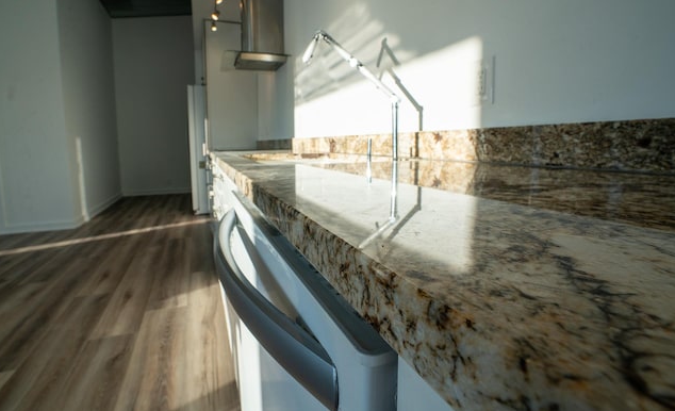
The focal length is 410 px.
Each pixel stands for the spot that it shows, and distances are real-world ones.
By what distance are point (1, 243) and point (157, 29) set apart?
15.1ft

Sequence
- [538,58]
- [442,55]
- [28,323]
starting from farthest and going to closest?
[28,323], [442,55], [538,58]

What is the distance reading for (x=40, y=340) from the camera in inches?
71.6

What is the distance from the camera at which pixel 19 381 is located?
4.94ft

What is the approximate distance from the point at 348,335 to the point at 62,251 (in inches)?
147

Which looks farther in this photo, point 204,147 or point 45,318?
point 204,147

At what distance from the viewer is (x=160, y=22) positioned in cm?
681

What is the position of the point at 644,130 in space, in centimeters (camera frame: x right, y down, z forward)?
(61, -15, 82)

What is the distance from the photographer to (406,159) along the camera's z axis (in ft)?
5.04

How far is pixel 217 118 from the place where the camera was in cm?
451

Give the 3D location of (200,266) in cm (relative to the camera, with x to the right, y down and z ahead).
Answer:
(-98, 44, 292)

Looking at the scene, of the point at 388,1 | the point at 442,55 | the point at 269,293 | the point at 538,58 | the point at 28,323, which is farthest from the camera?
the point at 28,323

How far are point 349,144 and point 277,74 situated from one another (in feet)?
6.94

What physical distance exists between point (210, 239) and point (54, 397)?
2.36m

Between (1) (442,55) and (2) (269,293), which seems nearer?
(2) (269,293)

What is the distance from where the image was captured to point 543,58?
1024mm

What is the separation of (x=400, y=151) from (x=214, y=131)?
131 inches

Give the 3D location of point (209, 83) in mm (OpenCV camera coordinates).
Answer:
(-1407, -1336, 4480)

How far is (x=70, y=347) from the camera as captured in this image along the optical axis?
176 centimetres

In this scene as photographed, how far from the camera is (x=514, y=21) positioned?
109 centimetres

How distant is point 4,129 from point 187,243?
2.15m

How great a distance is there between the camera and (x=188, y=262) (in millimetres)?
3018
